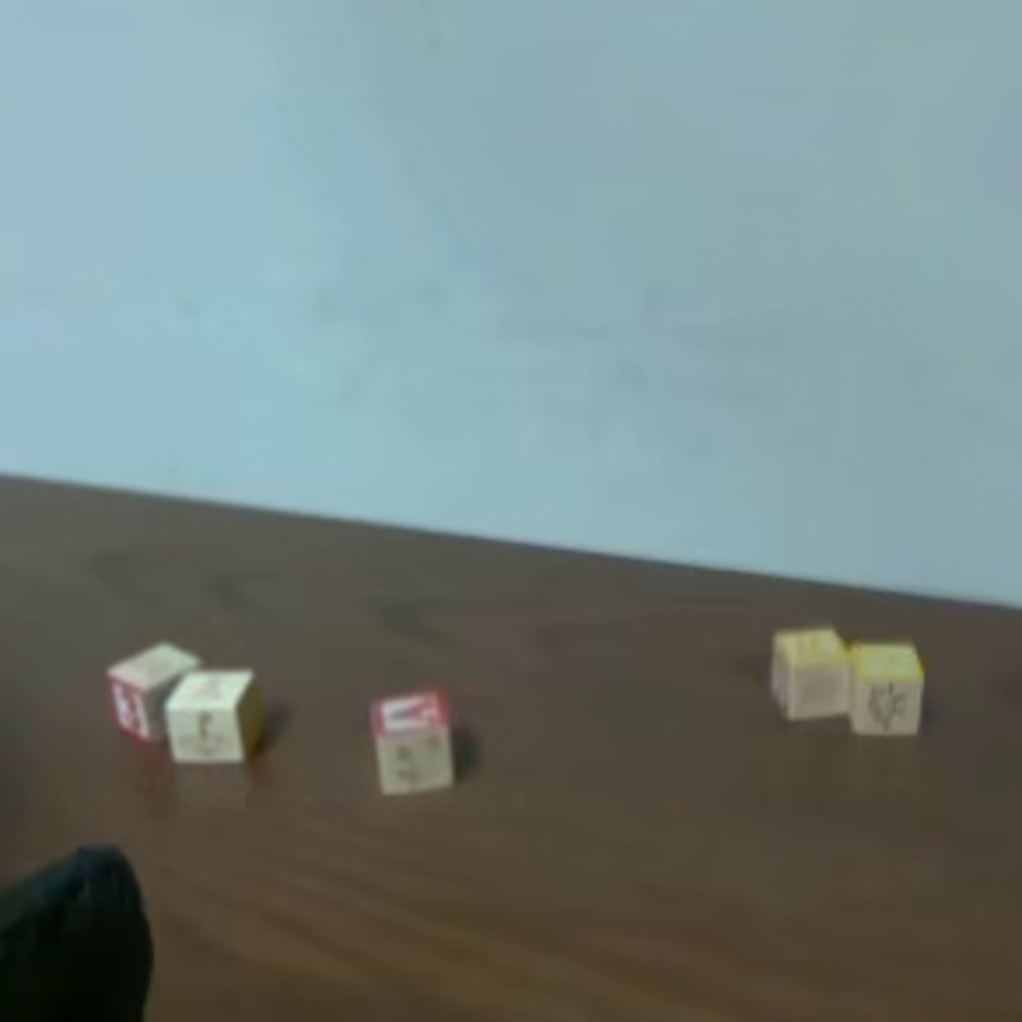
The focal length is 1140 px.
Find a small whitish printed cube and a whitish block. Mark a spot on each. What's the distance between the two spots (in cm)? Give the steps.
Small whitish printed cube: at (145, 680), depth ≈ 49.5 cm
Whitish block: at (215, 715), depth ≈ 47.6 cm
Difference in the image plane ≈ 4.1 cm
Depth difference = 49.5 − 47.6 = 1.9 cm
Total distance = √(difference in the image plane² + depth difference²) = √(4.1² + 1.9²) = 4.5 cm
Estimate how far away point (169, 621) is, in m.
0.602
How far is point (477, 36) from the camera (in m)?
0.583
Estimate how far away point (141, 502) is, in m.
0.752
